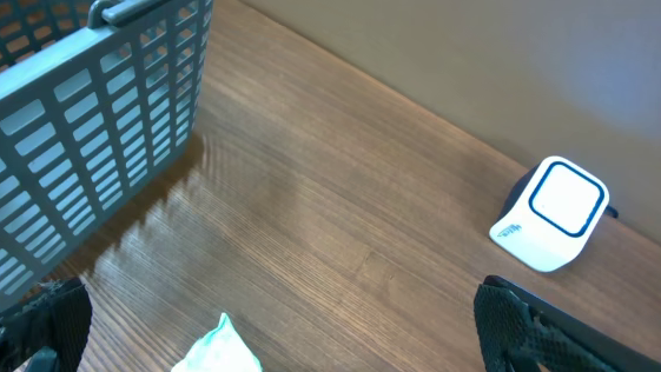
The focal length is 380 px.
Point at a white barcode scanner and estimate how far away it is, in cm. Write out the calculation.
Location: (557, 201)
Endpoints: (522, 260), (578, 168)
Apparent span = √((578 - 522)² + (260 - 168)²) = 108 px
Actual span ≈ 14.0 cm
Depth = focal length × actual span / apparent span = 380 × 14.0 / 108 = 49.3 cm
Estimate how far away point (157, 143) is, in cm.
40.2
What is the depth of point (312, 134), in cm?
56.5
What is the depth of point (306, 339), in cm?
40.5
